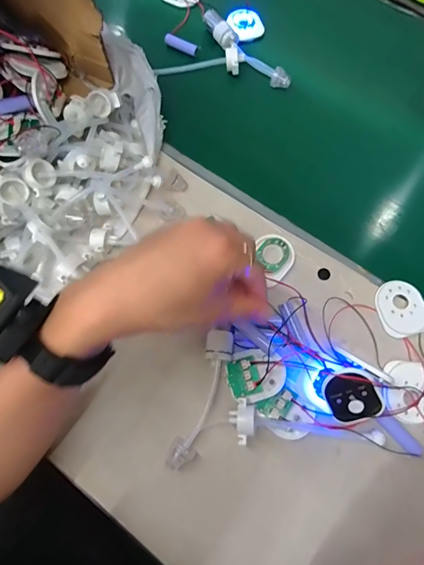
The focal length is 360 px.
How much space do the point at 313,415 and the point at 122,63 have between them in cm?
45.4

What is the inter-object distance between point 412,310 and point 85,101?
0.409m

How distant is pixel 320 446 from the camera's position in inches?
13.39

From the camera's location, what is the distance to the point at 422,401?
340 millimetres

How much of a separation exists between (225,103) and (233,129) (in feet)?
0.154

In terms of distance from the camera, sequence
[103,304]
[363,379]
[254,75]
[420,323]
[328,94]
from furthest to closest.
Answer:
[328,94]
[254,75]
[420,323]
[363,379]
[103,304]

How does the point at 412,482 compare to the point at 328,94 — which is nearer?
the point at 412,482

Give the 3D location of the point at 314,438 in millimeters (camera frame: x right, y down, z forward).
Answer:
(98, 148, 342)

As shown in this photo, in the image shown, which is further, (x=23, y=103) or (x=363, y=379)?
(x=23, y=103)

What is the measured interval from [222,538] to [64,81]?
0.501 metres

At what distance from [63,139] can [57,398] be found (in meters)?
0.257

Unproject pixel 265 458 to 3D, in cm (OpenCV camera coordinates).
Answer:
(5.1, 16.5, 34.0)

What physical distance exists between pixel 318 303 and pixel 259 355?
0.087 m

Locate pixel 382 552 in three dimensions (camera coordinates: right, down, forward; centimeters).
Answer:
(15.0, 23.7, 31.7)

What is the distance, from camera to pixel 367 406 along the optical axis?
32.7 cm

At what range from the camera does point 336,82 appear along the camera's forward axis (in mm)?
622

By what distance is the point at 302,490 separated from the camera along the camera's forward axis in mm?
332

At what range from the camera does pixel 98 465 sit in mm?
347

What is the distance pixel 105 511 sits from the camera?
0.332 m

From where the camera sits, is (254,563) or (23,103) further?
(23,103)

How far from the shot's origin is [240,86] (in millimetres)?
583

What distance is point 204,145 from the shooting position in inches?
24.62

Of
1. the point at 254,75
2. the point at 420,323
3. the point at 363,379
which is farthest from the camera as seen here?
the point at 254,75
